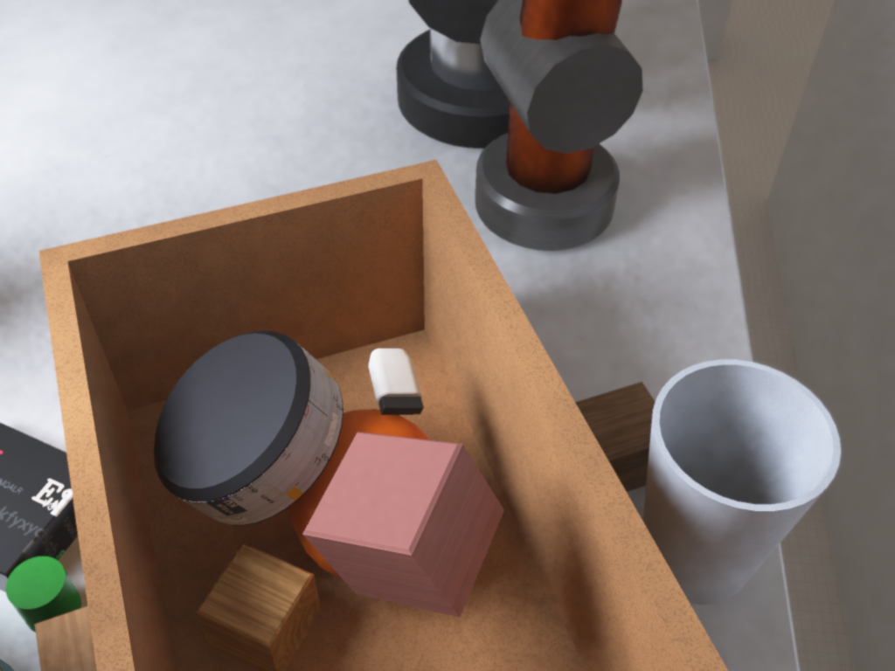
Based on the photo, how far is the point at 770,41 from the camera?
193.2 centimetres

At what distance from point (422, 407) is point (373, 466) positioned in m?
0.081

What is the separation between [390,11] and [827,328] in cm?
75.3

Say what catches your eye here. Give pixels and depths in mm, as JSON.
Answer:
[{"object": "plug", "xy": [395, 382], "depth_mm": 457}, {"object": "can", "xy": [248, 428], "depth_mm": 414}]

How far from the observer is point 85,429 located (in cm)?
39.3

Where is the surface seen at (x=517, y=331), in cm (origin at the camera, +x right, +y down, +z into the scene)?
(3.1, -0.2, 42.9)

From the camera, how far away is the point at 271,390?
420 millimetres

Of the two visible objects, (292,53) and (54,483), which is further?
(292,53)

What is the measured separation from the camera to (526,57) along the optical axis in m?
0.547

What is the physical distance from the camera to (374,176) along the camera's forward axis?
498mm

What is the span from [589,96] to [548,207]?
8.2 cm

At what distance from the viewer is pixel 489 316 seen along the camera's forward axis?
1.466 ft

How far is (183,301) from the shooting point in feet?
1.640

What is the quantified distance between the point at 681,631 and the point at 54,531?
0.305 metres

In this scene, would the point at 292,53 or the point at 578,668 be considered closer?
the point at 578,668

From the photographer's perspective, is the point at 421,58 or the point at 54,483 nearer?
the point at 54,483

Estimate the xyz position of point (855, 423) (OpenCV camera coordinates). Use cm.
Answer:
(48.1, 10.4, 115.0)

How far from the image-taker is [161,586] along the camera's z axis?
0.473 metres
